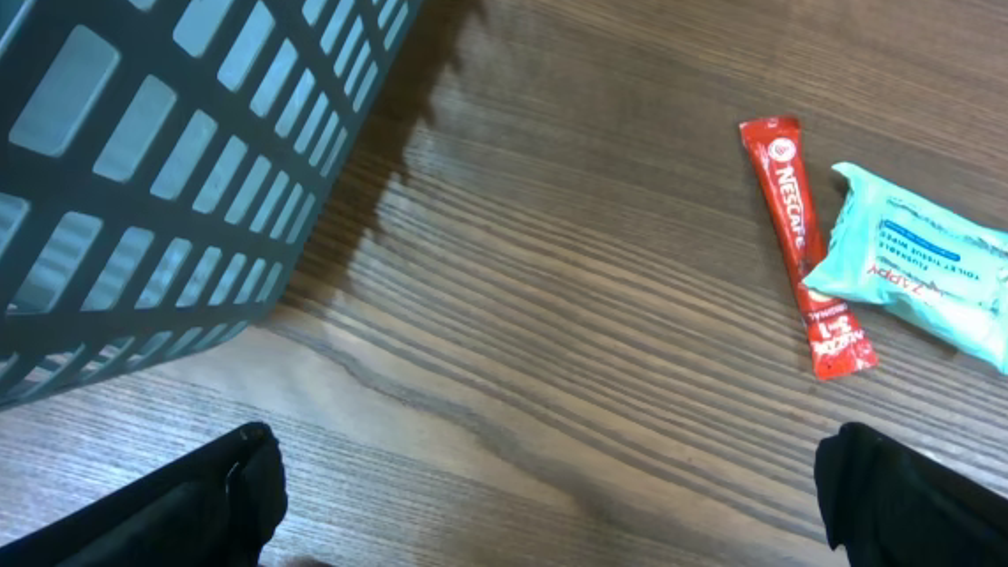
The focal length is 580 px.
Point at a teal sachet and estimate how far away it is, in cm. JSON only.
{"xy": [932, 264], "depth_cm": 30.7}
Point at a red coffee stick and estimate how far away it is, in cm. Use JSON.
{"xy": [804, 249], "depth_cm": 32.5}
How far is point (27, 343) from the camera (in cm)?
13.9
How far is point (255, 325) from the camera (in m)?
0.311
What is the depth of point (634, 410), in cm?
31.7
